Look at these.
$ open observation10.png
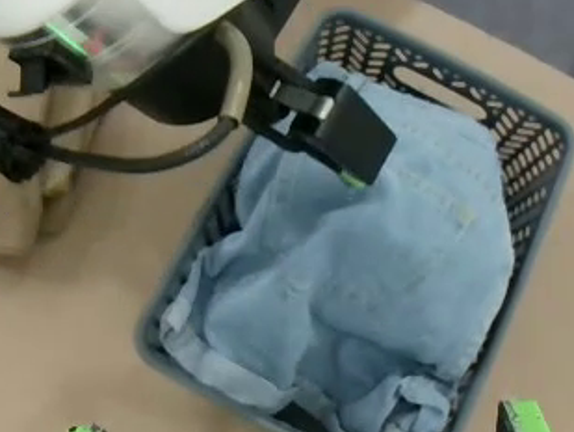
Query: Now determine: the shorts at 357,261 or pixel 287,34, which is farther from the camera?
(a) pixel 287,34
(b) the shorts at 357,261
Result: (a) pixel 287,34
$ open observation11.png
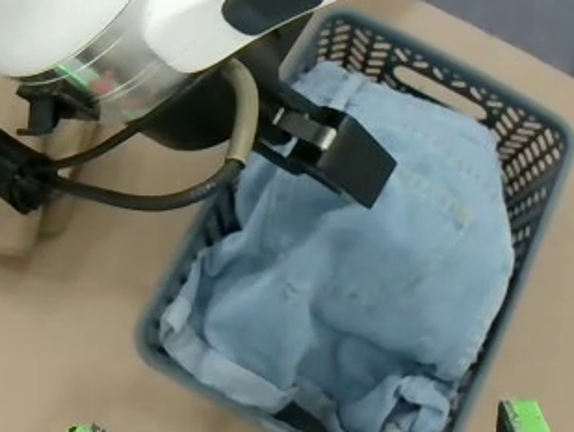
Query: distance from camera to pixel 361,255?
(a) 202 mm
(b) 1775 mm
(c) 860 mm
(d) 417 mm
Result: (d) 417 mm
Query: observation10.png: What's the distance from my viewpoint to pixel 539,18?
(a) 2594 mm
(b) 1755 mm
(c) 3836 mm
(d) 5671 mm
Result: (b) 1755 mm
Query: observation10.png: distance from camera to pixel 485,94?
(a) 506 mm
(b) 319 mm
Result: (a) 506 mm
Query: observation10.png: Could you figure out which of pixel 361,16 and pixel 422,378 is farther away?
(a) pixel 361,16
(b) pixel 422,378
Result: (a) pixel 361,16
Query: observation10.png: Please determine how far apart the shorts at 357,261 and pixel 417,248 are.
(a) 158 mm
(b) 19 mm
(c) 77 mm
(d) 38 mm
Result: (d) 38 mm
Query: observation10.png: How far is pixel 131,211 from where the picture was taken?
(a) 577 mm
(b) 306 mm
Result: (a) 577 mm
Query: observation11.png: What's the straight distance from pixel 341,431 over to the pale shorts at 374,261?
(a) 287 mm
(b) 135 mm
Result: (b) 135 mm
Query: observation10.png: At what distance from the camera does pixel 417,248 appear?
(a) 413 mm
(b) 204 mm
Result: (a) 413 mm
